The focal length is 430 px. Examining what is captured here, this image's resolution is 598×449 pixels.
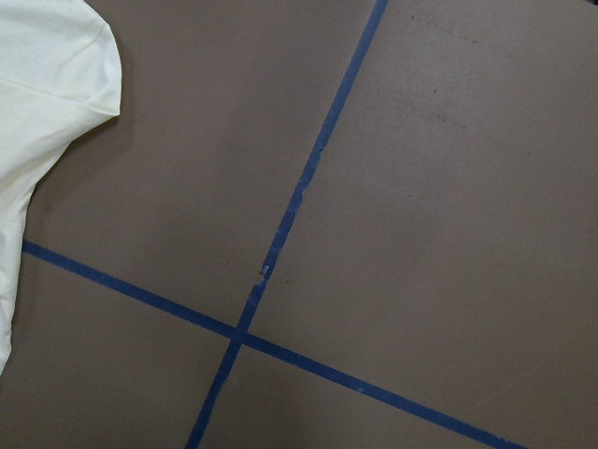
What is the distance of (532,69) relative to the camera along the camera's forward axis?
0.391m

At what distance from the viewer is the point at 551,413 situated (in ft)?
1.176

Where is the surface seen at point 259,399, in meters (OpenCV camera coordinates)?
(-0.034, 0.146, 0.358)

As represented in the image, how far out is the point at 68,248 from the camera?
37.2 cm

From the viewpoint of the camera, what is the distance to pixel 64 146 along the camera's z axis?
1.244 feet

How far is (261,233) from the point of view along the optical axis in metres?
0.374

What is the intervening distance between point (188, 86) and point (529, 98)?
307mm

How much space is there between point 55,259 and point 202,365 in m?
0.155

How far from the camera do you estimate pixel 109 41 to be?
15.24 inches

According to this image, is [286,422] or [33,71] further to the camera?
[33,71]

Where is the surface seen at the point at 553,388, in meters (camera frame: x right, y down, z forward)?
(0.212, 0.139, 0.361)

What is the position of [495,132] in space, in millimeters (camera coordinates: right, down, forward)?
(174, -81, 385)

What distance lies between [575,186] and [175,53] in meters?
0.376

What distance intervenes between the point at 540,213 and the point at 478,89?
0.404ft

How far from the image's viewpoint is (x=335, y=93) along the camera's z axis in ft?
1.274

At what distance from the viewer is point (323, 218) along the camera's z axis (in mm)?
376

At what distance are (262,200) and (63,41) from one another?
235mm

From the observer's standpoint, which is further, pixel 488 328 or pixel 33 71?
pixel 33 71

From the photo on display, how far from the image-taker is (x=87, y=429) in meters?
0.354

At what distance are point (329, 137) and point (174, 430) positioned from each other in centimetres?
28.0
